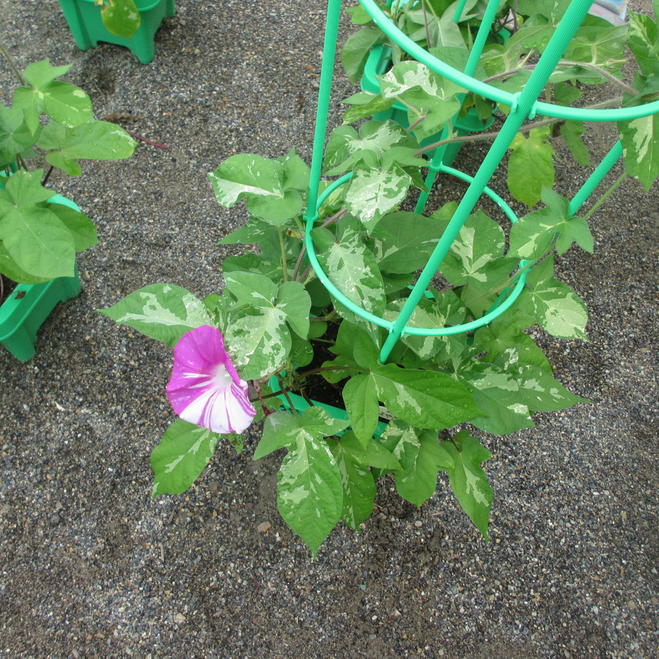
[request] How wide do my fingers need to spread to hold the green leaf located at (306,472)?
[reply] 6.1cm
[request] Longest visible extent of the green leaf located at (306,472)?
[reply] 9.9cm
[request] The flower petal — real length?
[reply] 7.4cm
